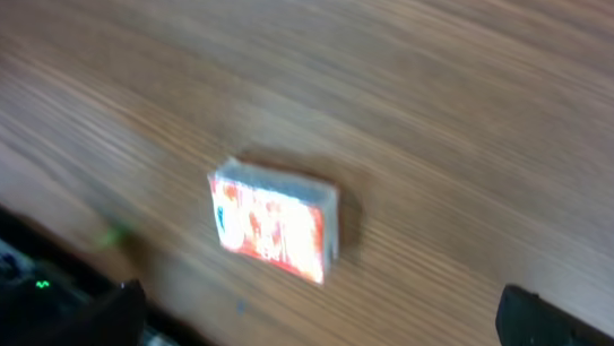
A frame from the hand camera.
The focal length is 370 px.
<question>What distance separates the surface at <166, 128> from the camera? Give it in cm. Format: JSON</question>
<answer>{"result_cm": 25.2}</answer>
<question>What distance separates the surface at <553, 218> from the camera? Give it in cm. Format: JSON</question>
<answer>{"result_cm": 16.9}</answer>
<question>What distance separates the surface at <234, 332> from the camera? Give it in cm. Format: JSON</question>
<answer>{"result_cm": 34.0}</answer>
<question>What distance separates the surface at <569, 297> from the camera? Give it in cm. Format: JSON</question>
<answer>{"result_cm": 18.5}</answer>
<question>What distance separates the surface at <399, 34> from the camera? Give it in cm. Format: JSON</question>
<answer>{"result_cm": 16.1}</answer>
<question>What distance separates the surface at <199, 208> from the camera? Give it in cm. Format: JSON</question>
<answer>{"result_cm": 27.7}</answer>
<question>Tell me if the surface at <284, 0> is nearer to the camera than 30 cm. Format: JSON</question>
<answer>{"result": true}</answer>
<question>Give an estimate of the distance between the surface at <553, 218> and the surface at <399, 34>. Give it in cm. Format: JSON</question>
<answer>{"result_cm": 11.3}</answer>
